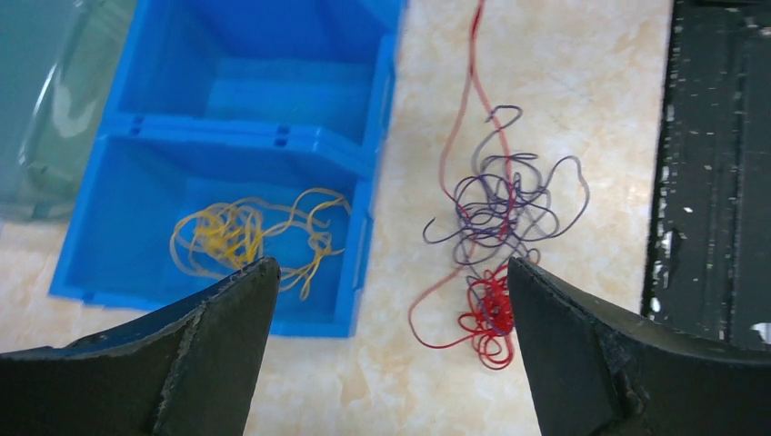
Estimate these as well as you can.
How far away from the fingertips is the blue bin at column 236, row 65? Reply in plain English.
roughly 418 mm
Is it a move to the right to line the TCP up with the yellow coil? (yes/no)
no
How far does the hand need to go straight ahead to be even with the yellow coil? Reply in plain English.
Looks like 151 mm.
